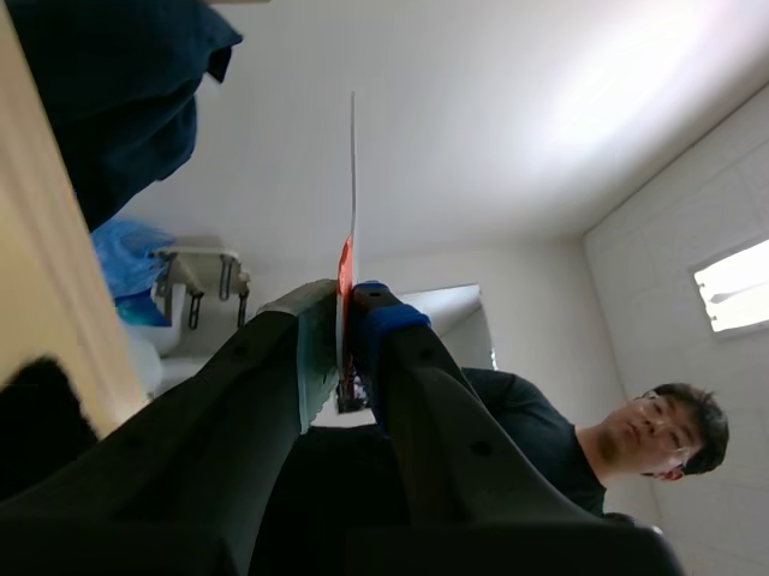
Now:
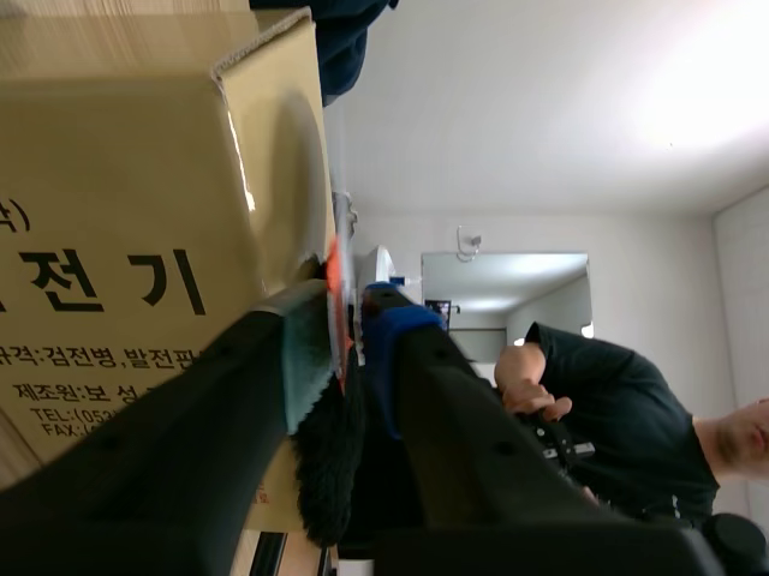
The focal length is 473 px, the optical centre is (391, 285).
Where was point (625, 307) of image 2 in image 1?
[520, 331]
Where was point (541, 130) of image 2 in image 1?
[414, 176]
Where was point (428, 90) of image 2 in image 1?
[299, 148]
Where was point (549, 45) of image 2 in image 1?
[404, 100]
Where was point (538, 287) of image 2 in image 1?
[442, 322]
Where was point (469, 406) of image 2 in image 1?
on the gripper
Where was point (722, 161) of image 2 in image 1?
[577, 190]
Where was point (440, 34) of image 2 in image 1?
[300, 96]
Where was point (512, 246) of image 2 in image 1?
[409, 286]
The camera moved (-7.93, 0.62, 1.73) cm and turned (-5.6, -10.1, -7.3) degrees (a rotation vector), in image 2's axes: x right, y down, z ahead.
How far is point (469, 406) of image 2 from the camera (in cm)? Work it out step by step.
Same point in image 1: it moves with the camera, so can't triangulate
Depth ~ 7.5 cm
